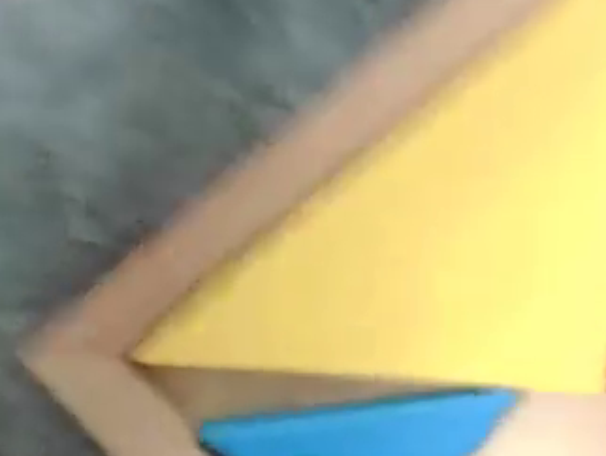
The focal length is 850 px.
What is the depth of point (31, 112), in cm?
13.1
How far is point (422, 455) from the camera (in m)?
0.136
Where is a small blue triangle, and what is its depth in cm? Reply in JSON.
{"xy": [398, 447], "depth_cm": 13.5}
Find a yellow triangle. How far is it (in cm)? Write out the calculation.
Position in the image: (460, 257)
Endpoints: (393, 130), (603, 387)
Size in the image = √((603 - 393)² + (387 - 130)²) = 332 px
Real size ≈ 5.2 cm
Distance = focal length · real size / size in the image = 850 · 5.2 / 332 = 13.3 cm
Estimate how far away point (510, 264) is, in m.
0.131
